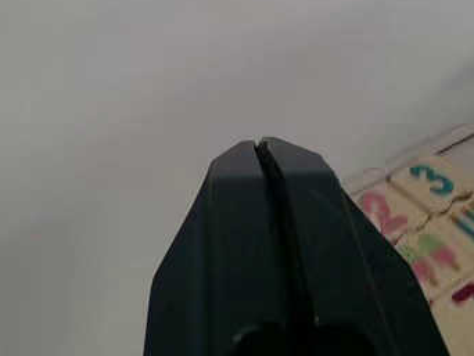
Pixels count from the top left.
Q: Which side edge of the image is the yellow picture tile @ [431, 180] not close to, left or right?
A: Left.
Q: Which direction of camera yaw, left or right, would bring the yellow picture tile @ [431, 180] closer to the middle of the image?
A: Right.
